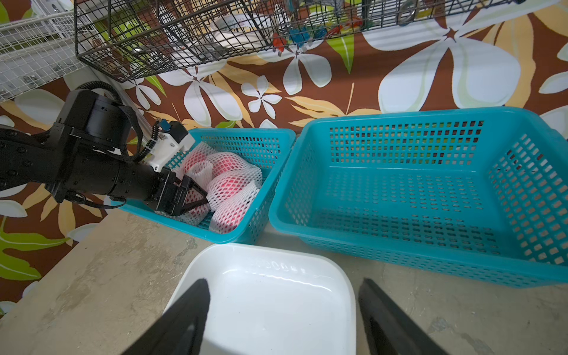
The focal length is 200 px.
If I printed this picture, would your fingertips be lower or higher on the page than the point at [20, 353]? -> higher
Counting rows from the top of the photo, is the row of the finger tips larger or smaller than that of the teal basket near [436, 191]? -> larger
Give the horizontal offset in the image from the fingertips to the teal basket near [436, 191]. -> 11in to the right
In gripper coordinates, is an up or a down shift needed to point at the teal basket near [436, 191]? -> down
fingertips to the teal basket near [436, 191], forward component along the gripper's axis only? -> around 10in
